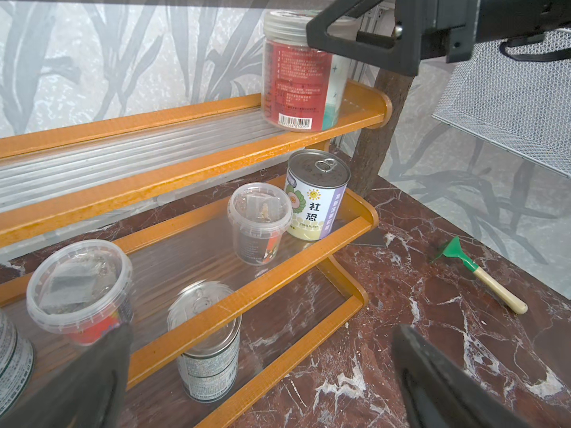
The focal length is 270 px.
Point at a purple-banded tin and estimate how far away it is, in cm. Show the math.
Pixel: (317, 172)
Opposite edges: (296, 237), (324, 152)
Apparent size = √((324 - 296)² + (237 - 152)²) = 89 px
True size ≈ 10.9 cm
Distance from the camera = focal length · true size / apparent size = 270 · 10.9 / 89 = 33.1 cm
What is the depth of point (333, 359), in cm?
38.6
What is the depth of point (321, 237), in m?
0.346
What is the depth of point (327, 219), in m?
0.327
